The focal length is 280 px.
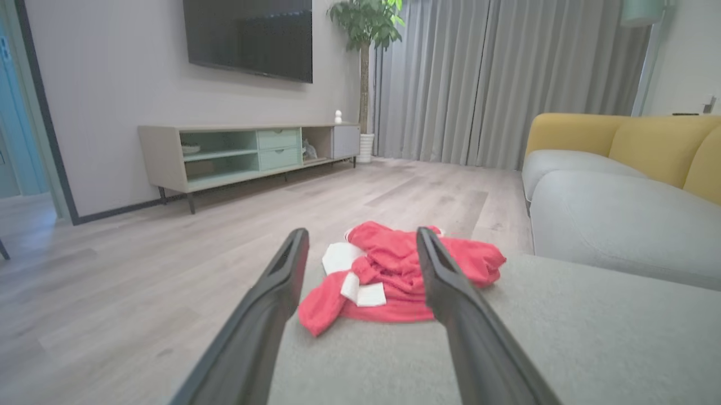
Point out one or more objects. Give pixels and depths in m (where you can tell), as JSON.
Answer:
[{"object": "garment", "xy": [395, 276]}, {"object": "plant", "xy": [366, 34], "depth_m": 2.999}, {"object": "low TV cabinet", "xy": [248, 152], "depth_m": 1.875}]

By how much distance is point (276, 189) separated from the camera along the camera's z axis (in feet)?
7.162

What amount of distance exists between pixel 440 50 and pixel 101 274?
377.3 centimetres

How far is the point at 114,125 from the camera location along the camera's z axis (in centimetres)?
146.3

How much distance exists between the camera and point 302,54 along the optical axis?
2.437 m

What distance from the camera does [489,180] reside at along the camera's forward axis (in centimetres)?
269.4

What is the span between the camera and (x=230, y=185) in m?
2.241

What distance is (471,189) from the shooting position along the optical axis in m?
2.335

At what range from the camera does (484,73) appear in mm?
3177

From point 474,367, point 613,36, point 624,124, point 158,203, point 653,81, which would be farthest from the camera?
point 613,36

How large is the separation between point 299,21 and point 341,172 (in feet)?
4.513

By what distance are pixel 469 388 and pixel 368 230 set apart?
36.9 centimetres

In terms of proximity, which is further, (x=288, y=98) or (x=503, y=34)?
(x=503, y=34)

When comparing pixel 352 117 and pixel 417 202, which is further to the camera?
pixel 352 117

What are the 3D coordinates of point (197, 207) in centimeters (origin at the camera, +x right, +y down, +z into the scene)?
(-103.5, -4.8, 173.6)

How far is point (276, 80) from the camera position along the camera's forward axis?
2.359 metres

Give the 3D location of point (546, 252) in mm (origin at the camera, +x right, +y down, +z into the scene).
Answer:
(561, 115, 820)

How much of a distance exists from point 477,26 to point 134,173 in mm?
3612
